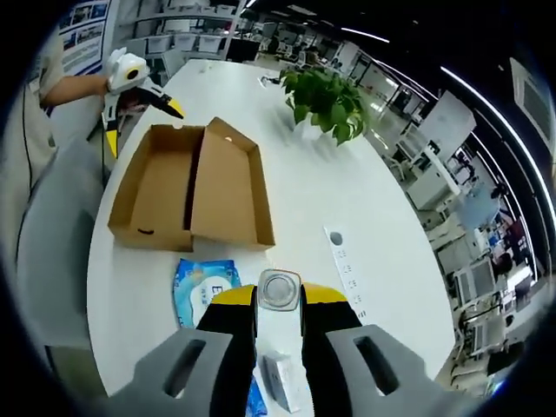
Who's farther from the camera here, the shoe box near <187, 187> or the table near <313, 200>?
the table
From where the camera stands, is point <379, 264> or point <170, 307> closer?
point <170, 307>
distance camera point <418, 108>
3666 millimetres
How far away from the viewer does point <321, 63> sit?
4286 millimetres
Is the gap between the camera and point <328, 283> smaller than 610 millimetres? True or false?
true
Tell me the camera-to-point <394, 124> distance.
4102 millimetres
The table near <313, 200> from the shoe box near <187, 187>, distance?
337 millimetres
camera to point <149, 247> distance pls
271 millimetres
